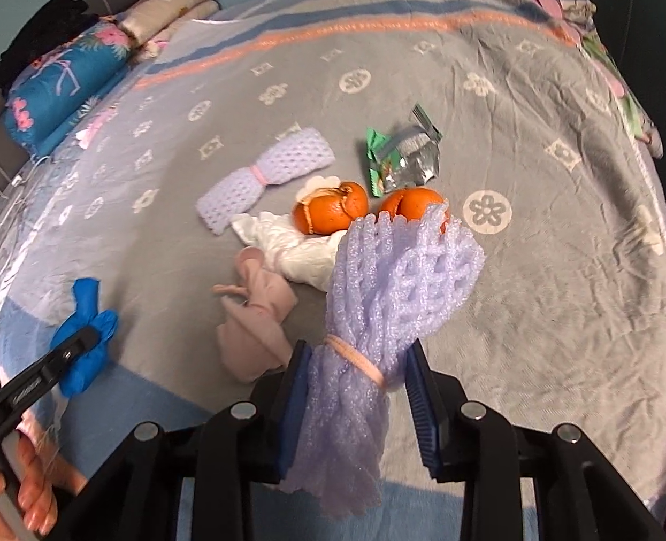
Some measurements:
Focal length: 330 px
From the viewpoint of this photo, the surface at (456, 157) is 28.7 cm away.
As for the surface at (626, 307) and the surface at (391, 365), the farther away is the surface at (626, 307).
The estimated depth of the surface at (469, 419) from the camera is 6.8 cm.
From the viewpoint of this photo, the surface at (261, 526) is 17.1 cm away.
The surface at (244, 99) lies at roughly 45.4 cm from the camera.
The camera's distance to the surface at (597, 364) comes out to 16.2 cm.
